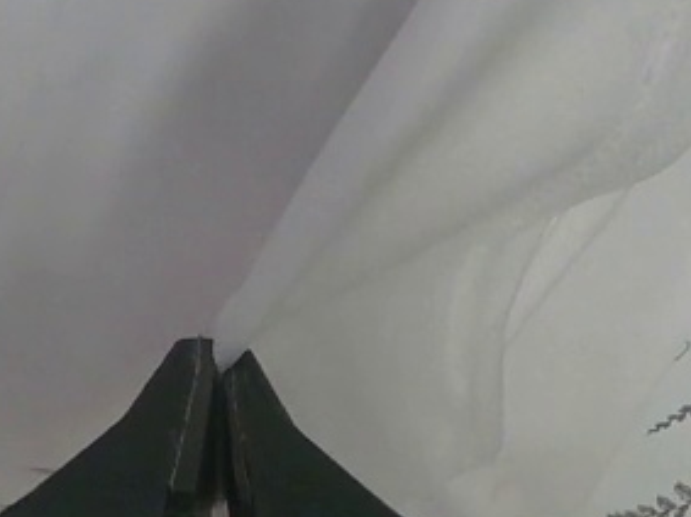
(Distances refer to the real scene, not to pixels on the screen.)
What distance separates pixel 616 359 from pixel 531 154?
6.8cm

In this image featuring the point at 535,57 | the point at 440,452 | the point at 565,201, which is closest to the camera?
the point at 535,57

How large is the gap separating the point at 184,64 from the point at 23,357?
75mm

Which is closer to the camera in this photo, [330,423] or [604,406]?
[330,423]

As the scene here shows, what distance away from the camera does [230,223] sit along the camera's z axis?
0.631 ft

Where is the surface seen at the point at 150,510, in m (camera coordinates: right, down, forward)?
(-0.017, 0.022, 0.082)

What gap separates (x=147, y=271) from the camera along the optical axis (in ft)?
0.64

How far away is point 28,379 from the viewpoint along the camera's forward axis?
20.4 cm

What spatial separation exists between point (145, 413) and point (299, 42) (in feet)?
0.29

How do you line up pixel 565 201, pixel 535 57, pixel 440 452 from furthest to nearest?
pixel 440 452 > pixel 565 201 > pixel 535 57

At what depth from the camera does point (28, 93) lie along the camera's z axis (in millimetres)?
172

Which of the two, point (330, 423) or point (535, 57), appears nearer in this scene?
point (535, 57)

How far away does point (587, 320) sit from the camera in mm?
217

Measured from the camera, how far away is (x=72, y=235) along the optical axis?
188 mm

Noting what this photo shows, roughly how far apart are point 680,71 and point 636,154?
1.7cm

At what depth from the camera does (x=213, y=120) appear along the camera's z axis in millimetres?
181

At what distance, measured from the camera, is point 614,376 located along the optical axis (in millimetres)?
225

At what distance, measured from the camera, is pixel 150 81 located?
0.17 m

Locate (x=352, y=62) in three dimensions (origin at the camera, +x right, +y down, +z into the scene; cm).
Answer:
(0.1, -3.7, 17.9)

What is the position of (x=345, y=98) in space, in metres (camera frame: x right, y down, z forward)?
(0.000, -0.030, 0.183)

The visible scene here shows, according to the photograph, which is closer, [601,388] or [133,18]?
[133,18]

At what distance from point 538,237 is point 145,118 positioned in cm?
8.2

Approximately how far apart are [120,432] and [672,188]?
5.48 inches
